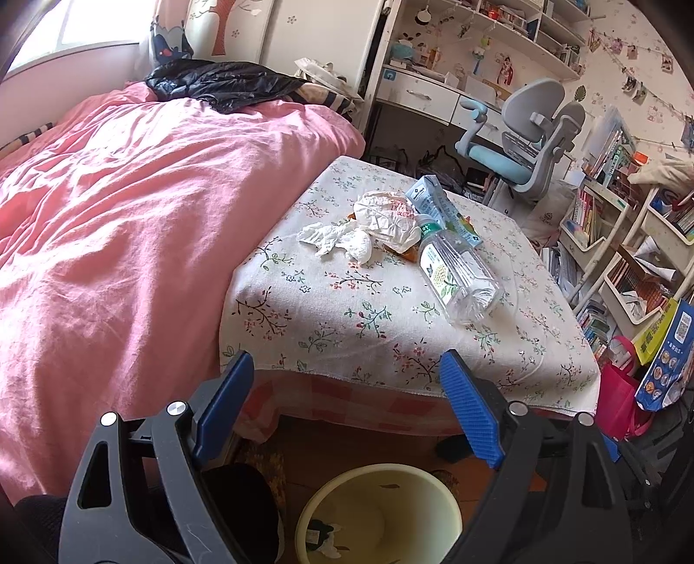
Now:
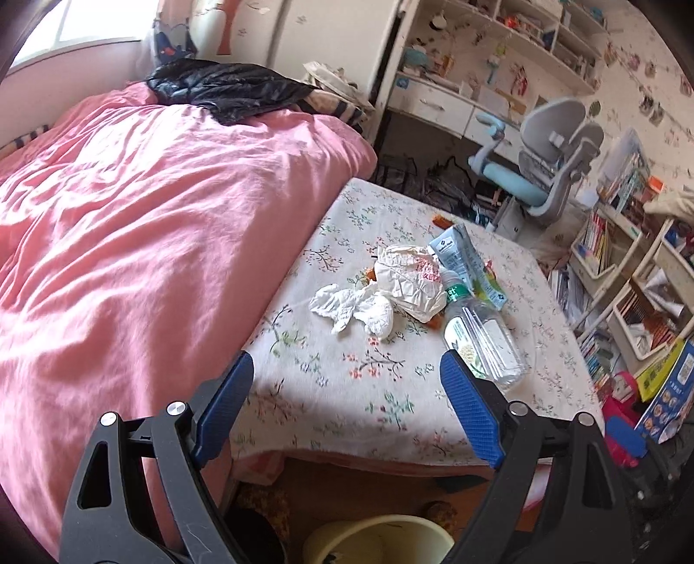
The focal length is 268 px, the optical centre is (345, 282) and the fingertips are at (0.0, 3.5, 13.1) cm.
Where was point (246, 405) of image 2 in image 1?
[236, 316]
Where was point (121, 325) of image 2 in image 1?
[134, 241]
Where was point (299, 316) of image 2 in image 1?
[287, 245]
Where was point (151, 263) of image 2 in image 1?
[163, 199]
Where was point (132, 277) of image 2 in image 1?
[146, 209]
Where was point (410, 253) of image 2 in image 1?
[385, 196]
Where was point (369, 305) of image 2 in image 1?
[349, 237]
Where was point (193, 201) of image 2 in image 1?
[198, 162]
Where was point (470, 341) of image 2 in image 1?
[442, 261]
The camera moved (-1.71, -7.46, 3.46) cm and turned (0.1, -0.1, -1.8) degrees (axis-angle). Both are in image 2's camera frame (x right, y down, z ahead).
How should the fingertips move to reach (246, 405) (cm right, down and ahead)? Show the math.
Same point in image 1: (236, 316)
Lens distortion: too large to triangulate
Estimated depth ≈ 19.3 cm
Right of the camera ≈ -8.2 cm
Down from the camera ≈ 10.1 cm
Offset = (right, down, depth) - fingertips = (-8.2, 10.1, 19.3) - (0.0, 3.5, 13.1) = (-8.2, 6.6, 6.2) cm
Between the fingers? no
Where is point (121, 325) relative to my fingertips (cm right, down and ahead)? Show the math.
Same point in image 1: (134, 241)
Lens distortion: too large to triangulate
Estimated depth ≈ 14.8 cm
Right of the camera ≈ -16.9 cm
Down from the camera ≈ 3.3 cm
Offset = (right, down, depth) - fingertips = (-16.9, 3.3, 14.8) - (0.0, 3.5, 13.1) = (-16.9, -0.2, 1.7) cm
Between the fingers? no
